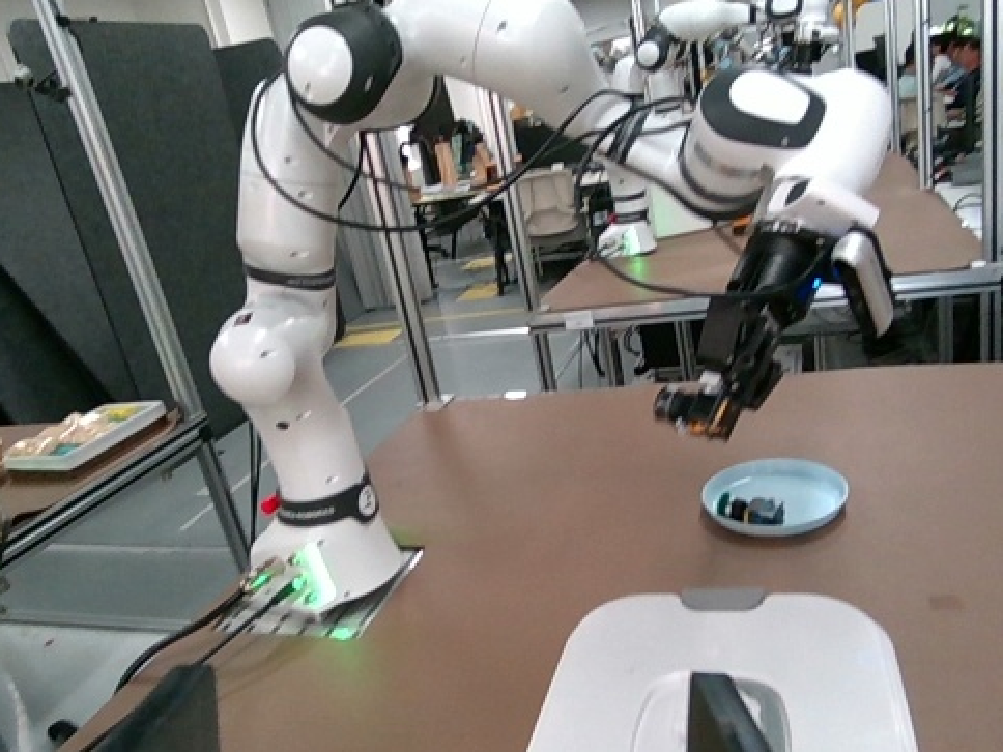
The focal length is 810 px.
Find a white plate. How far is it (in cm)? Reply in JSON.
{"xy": [809, 487], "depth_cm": 104.4}
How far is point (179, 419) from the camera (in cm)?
190.2
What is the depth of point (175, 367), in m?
1.804
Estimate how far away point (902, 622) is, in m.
0.796
